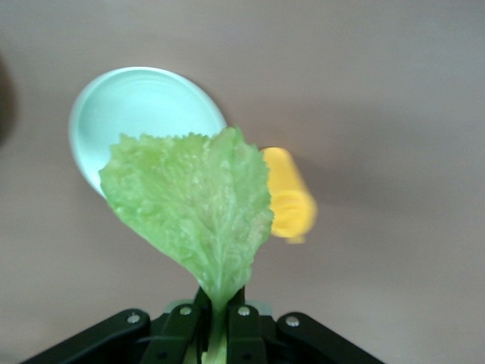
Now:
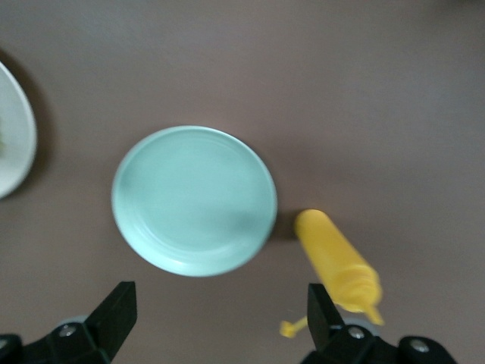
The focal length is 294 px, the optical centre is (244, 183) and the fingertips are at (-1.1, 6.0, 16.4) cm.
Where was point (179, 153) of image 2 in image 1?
[129, 97]
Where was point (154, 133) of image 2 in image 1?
[100, 77]
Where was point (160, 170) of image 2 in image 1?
[114, 114]
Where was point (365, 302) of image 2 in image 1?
[293, 228]
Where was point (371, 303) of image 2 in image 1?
[300, 229]
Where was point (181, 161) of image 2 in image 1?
[133, 105]
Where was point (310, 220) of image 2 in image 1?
[268, 155]
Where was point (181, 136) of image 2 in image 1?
[126, 80]
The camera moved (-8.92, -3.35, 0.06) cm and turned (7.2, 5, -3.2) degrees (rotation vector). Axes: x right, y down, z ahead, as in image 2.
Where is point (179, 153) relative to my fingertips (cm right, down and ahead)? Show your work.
In image 1: (129, 97)
Lens distortion: small
With the camera's turn undone = (129, 97) rotated by (-7.2, -5, 3.2) degrees = (106, 126)
Disparity in x = 106 - 179 = -73 px
Pixels from centre = 106 - 244 = -138 px
Depth = (focal length * move right - pixels from centre * move ahead) / disparity = (294 * (-8.92) - (-138) * 0.06) / (-73) = (-2622.48 - (-8.28)) / (-73) = -2614.2 / (-73) = 35.8 cm
Right of the camera = (x - centre x) * depth / focal length = (179 - 244) * 35.8 / 294 = -7.9 cm
Down from the camera = (y - centre y) * depth / focal length = (153 - 183) * 35.8 / 294 = -3.7 cm
From the fingertips = (right, down, depth) - fingertips = (-7.9, -3.7, 35.8) - (-1.1, 6.0, 16.4) = (-6.8, -9.7, 19.4) cm
Between the fingers? no
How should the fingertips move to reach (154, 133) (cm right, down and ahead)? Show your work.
In image 1: (100, 77)
Lens distortion: small
With the camera's turn undone = (100, 77) rotated by (-7.2, -5, 3.2) degrees = (78, 105)
Disparity in x = 78 - 154 = -76 px
Pixels from centre = 78 - 244 = -166 px
Depth = (focal length * move right - pixels from centre * move ahead) / disparity = (294 * (-8.92) - (-166) * 0.06) / (-76) = (-2622.48 - (-9.96)) / (-76) = -2612.52 / (-76) = 34.4 cm
Right of the camera = (x - centre x) * depth / focal length = (154 - 244) * 34.4 / 294 = -10.5 cm
Down from the camera = (y - centre y) * depth / focal length = (133 - 183) * 34.4 / 294 = -5.9 cm
From the fingertips = (right, down, depth) - fingertips = (-10.5, -5.9, 34.4) - (-1.1, 6.0, 16.4) = (-9.4, -11.9, 18.0) cm
Between the fingers? no
